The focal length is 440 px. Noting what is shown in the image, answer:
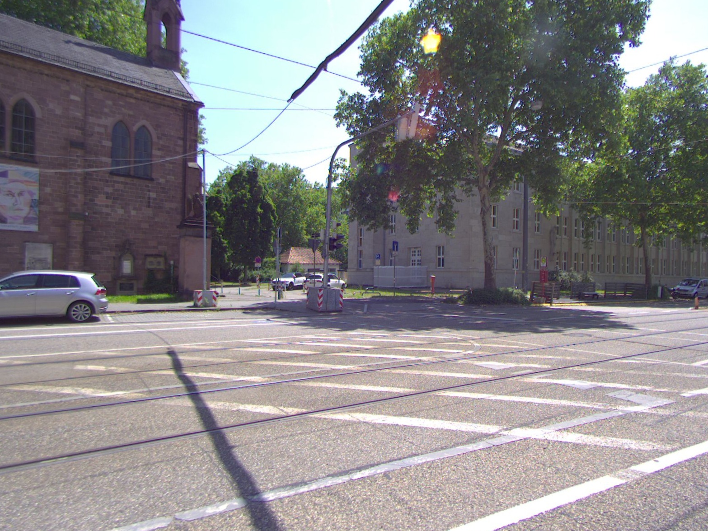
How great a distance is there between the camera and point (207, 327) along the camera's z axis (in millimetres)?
11999

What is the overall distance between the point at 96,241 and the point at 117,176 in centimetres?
301

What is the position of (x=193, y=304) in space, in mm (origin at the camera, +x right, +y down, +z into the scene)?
(-6255, 1458, 17549)

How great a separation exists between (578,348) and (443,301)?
14.3m

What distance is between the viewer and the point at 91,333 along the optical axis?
10773 mm

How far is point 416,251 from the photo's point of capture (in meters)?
43.4

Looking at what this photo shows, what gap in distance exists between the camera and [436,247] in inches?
1623

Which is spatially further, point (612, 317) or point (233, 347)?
point (612, 317)

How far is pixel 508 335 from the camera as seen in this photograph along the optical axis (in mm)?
10658

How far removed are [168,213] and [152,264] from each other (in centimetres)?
256

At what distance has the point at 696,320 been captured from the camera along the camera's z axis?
14657 mm

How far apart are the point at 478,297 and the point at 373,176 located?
8.59 metres

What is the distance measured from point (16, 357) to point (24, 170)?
14.8 m

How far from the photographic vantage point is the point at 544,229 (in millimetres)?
43504

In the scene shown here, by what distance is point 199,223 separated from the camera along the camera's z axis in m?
20.5

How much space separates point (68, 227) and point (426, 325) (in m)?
15.8

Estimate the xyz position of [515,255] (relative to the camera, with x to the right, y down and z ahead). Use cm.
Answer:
(1516, -87, 4125)

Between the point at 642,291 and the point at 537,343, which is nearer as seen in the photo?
the point at 537,343

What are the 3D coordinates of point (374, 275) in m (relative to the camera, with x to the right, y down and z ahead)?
(2.00, 0.96, 42.14)

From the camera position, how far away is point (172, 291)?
22438 millimetres

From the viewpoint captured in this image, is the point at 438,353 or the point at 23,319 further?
the point at 23,319

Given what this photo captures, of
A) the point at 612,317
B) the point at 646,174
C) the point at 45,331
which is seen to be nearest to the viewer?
the point at 45,331

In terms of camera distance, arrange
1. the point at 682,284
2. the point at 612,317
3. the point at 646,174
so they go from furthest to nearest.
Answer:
the point at 682,284, the point at 646,174, the point at 612,317
